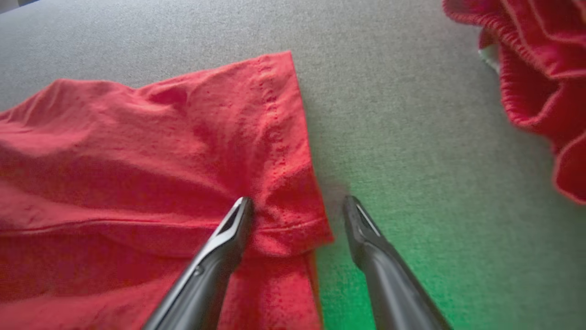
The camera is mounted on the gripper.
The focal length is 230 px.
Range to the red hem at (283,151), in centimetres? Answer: 10.4
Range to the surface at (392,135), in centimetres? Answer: 12.1
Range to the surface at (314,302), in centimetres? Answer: 9.3
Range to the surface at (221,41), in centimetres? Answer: 16.6
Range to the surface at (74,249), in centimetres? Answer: 11.3
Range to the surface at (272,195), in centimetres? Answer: 10.0
